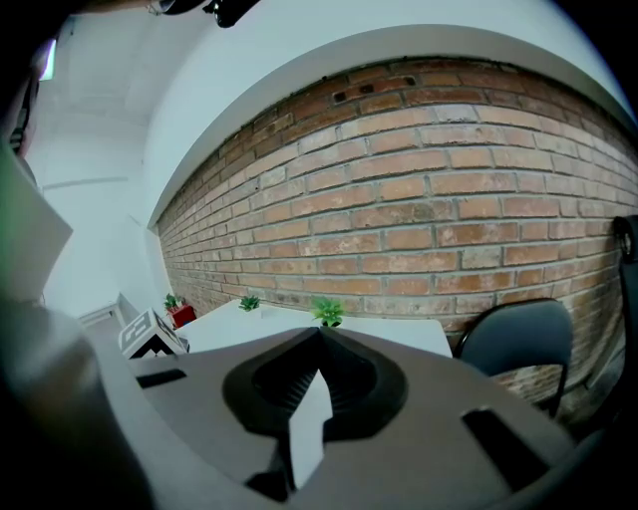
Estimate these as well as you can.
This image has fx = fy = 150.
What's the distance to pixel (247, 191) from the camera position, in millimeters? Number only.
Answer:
493
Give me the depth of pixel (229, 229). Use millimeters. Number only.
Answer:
577
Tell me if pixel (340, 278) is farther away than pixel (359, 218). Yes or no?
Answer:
Yes
